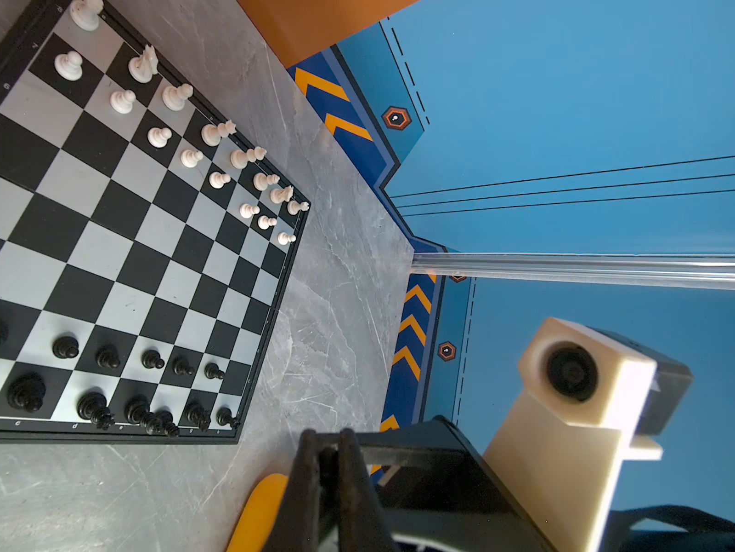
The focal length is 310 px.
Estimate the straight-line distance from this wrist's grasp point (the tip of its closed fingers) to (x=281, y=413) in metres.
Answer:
0.406

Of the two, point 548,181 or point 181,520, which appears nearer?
point 181,520

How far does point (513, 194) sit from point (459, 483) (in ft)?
1.839

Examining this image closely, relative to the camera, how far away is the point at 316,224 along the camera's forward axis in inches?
19.84

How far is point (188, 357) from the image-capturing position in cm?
30.2

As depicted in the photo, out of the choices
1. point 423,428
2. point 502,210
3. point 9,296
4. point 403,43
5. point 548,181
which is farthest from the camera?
point 502,210

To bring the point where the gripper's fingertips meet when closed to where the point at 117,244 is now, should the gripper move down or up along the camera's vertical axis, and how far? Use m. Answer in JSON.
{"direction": "up", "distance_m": 0.075}

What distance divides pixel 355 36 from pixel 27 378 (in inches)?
18.36

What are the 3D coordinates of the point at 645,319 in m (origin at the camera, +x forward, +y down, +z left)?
(0.674, 0.078, -0.529)

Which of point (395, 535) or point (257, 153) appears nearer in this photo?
point (395, 535)

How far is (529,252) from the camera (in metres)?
0.776

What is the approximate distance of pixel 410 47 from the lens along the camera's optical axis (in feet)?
1.287

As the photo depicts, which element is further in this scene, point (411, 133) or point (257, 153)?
point (411, 133)

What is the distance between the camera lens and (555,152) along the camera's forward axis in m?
0.500

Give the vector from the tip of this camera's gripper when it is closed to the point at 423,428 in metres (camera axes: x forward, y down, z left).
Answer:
(0.057, 0.017, -0.038)

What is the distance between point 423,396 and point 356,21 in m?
0.719

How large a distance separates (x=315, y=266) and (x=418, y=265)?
0.461 metres

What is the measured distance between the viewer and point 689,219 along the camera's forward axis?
0.571 metres

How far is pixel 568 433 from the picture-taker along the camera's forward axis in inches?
5.17

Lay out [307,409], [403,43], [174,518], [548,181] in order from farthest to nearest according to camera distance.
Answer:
[548,181]
[307,409]
[403,43]
[174,518]

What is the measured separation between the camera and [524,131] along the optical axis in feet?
1.564

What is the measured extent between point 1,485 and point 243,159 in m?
0.331

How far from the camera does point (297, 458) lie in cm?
7.9

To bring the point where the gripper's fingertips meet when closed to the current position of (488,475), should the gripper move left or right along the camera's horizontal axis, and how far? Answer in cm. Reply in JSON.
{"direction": "right", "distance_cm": 6.4}

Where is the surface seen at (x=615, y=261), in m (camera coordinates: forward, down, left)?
(0.707, -0.029, -0.502)

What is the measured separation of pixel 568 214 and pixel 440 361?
0.406 meters

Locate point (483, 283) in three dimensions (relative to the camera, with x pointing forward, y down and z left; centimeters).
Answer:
(83.6, 1.7, -28.7)
